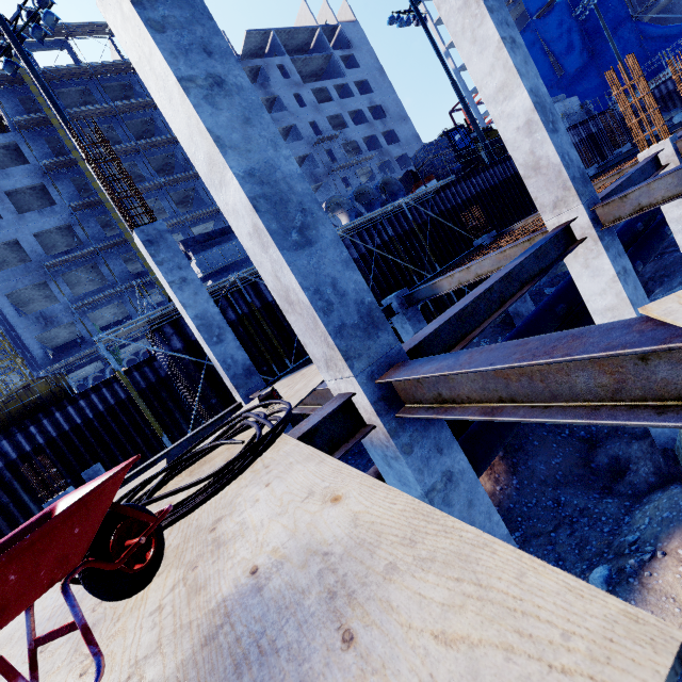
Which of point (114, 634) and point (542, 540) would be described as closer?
point (114, 634)

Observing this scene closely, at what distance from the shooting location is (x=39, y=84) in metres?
11.1

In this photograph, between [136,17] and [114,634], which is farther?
[136,17]

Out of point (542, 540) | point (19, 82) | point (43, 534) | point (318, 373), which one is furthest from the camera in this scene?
point (19, 82)

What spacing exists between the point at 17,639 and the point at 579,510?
25.9 feet

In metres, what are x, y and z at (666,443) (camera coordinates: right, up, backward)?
(5.89, -1.86, -6.17)

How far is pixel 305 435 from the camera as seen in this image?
2.93 meters

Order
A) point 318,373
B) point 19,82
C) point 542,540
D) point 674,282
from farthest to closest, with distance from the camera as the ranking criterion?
point 19,82
point 674,282
point 542,540
point 318,373

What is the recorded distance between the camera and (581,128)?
2719 cm

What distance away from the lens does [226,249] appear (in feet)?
51.2

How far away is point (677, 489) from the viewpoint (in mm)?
5477

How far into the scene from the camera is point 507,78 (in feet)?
17.2

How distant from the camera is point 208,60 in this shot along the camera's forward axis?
2812mm

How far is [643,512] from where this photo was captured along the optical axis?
550 centimetres

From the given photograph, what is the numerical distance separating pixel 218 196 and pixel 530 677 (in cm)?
351

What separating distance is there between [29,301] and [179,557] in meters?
41.6

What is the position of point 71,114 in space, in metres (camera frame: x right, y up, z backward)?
(-24.44, 20.57, -30.97)

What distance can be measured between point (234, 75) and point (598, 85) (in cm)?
5922

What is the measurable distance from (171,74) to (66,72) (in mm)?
43862

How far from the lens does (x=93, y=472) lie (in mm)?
13820

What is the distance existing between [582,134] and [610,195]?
28.4 meters

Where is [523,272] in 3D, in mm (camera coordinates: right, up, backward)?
(2558, 962, -4773)
